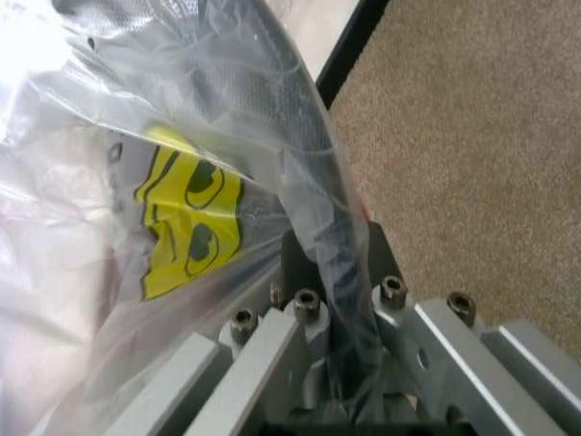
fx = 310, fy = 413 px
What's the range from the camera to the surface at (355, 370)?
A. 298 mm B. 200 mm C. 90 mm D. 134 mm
C
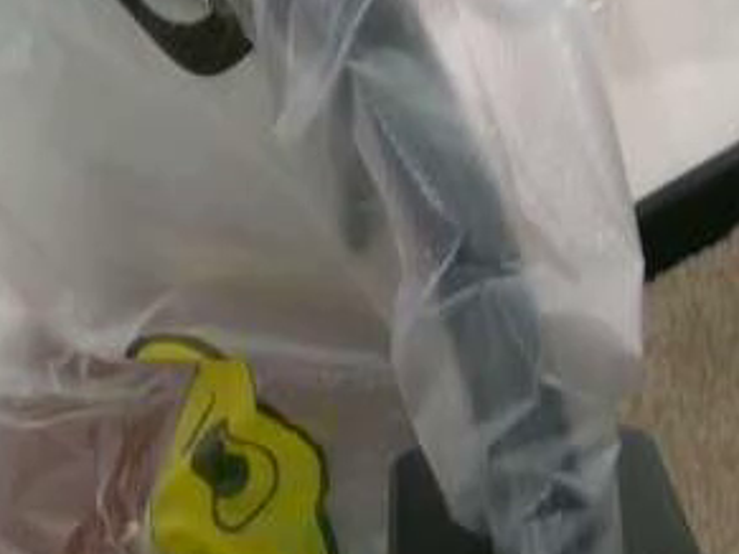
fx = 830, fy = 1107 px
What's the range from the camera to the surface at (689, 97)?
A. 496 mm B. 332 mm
A
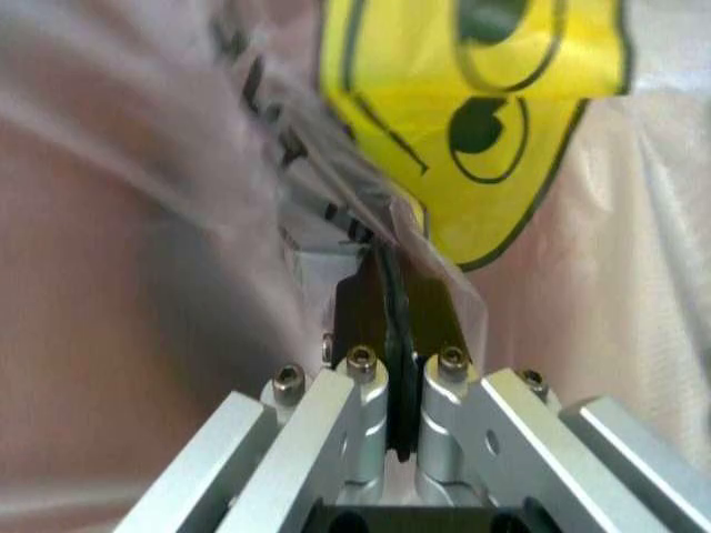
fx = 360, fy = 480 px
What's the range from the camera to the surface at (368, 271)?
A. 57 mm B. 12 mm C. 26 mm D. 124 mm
D
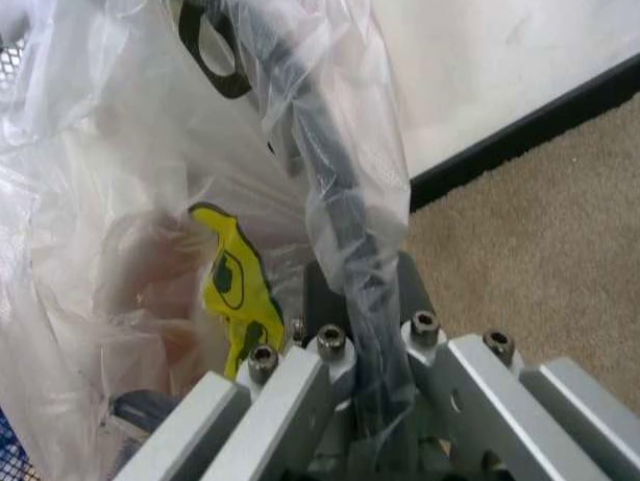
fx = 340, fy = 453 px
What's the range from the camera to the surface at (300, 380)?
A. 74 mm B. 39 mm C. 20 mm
A
